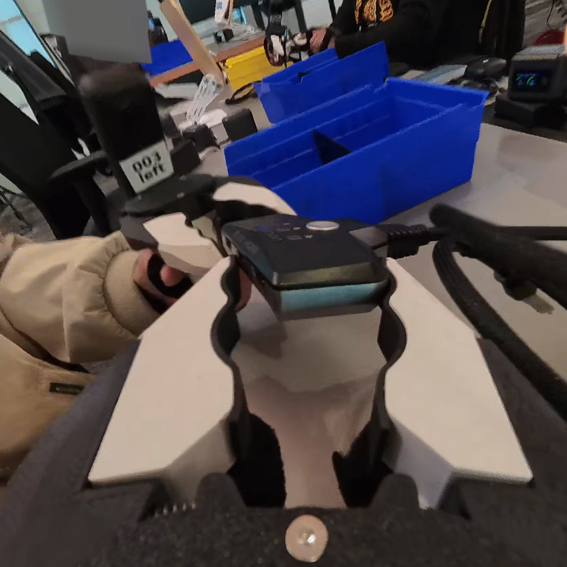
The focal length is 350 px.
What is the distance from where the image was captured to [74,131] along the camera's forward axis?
205.2 cm

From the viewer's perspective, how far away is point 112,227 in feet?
3.972

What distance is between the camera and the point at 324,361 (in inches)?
12.07

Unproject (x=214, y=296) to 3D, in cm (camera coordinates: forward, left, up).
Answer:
(11.0, 2.0, -0.4)

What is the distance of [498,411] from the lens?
67mm

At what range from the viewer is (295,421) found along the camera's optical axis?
27.2 cm

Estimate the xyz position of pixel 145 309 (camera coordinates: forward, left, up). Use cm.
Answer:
(34.3, 12.8, -2.5)

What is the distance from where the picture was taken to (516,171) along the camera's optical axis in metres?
0.430

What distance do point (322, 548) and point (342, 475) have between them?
0.677 feet

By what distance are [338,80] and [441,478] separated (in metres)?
0.959

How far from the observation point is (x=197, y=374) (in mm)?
82

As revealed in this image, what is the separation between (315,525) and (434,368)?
45 millimetres

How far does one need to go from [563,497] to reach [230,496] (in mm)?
55

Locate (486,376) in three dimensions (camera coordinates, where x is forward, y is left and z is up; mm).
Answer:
(76, -47, -21)

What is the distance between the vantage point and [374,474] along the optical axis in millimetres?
222

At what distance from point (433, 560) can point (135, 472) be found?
0.050 meters

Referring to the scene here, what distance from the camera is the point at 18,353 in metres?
0.332

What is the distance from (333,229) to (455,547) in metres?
0.110
